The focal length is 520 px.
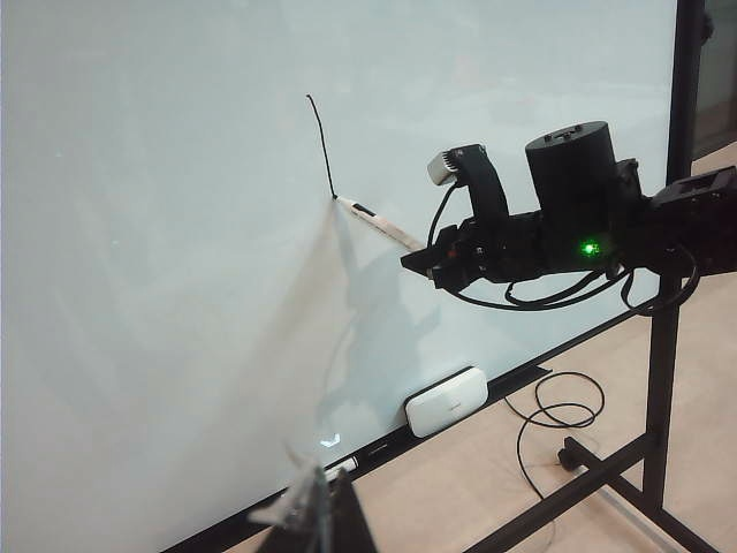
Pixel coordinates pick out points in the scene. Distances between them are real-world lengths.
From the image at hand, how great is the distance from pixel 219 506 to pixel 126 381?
21.8 centimetres

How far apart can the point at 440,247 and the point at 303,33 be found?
0.824ft

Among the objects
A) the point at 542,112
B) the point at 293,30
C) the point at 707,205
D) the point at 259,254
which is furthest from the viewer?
the point at 542,112

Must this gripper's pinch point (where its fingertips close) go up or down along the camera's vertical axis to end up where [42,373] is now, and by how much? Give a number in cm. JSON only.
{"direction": "down", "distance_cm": 5.6}

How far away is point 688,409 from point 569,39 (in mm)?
1316

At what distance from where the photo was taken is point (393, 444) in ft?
2.429

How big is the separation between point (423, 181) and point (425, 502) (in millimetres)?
1111

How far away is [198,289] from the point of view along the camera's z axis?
0.557m

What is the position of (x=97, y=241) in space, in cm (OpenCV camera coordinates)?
(-26.6, -3.5, 49.7)

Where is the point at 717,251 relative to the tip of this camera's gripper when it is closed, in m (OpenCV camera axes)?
(0.236, -0.055, 0.256)

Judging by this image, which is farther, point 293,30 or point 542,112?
point 542,112

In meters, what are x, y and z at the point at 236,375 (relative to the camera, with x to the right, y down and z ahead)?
(-0.166, 0.114, 0.612)

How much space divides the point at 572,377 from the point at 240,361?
4.727ft

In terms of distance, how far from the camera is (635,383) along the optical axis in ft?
5.550

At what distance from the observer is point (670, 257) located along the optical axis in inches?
14.61

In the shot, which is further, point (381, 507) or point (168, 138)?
point (381, 507)

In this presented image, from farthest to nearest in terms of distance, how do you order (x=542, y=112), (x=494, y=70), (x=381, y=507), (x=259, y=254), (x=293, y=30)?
(x=381, y=507), (x=542, y=112), (x=494, y=70), (x=259, y=254), (x=293, y=30)

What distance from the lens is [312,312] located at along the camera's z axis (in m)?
0.629

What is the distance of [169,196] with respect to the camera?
0.513 meters

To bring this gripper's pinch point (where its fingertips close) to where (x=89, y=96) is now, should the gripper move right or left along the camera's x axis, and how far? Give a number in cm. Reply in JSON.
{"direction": "left", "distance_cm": 24.1}

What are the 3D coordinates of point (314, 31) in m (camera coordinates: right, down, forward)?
(-0.063, -0.244, 0.520)

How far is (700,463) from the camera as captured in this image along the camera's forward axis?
138.7 cm

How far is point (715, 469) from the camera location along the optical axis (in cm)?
136.0

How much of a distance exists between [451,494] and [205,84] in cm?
130.1

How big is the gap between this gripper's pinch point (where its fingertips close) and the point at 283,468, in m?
0.640

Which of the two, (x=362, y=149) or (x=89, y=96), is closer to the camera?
(x=89, y=96)

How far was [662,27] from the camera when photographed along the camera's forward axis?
2.362 ft
